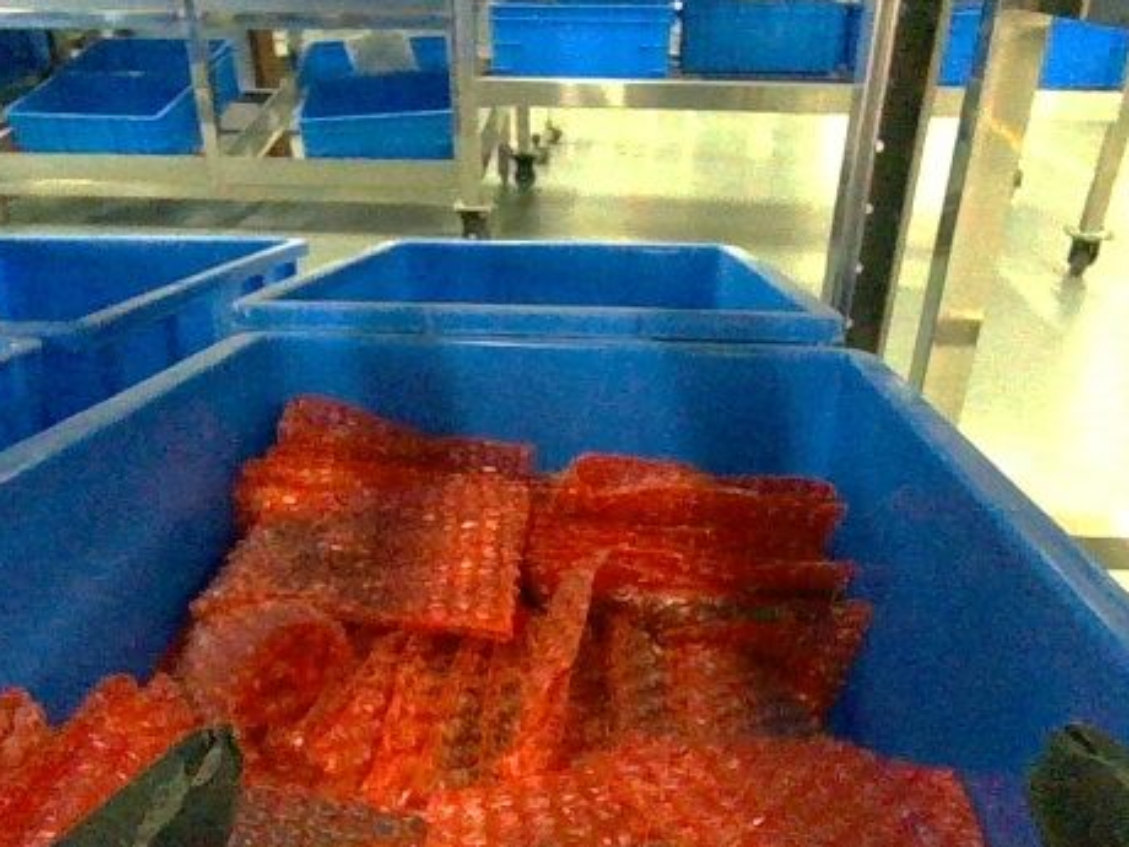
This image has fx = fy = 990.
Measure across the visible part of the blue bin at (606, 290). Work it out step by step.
Real span ≈ 34.8 cm
Endpoints: (286, 283), (811, 295)
Span in the image = sqrt((811 - 286)^2 + (295 - 283)^2) = 525 px
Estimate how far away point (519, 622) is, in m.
0.421
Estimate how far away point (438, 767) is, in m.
0.327
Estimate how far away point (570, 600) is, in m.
0.401
